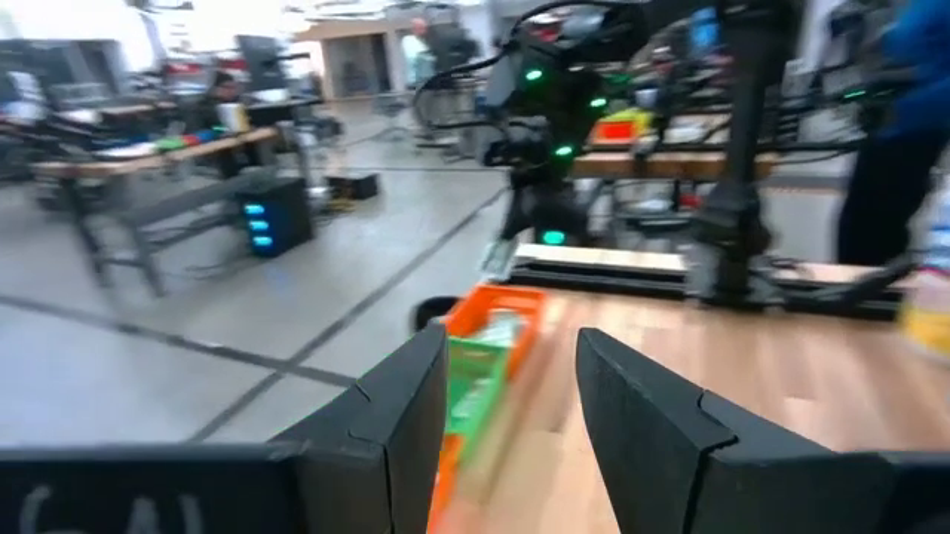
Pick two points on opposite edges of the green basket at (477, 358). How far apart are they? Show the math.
Real span ≈ 12.3 cm
Opposite edges: (475, 449), (478, 343)
Span in the image = √((478 - 475)² + (449 - 343)²) = 106 px
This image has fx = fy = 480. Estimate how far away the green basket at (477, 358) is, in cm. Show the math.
Depth = focal length × real span / span in the image = 480 × 12.3 / 106 = 55.7 cm
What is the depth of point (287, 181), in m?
3.463
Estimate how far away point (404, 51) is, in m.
5.732
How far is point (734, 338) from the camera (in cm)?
64.0
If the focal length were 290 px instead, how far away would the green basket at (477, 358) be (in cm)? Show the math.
Depth = focal length × real span / span in the image = 290 × 12.3 / 106 = 33.7 cm
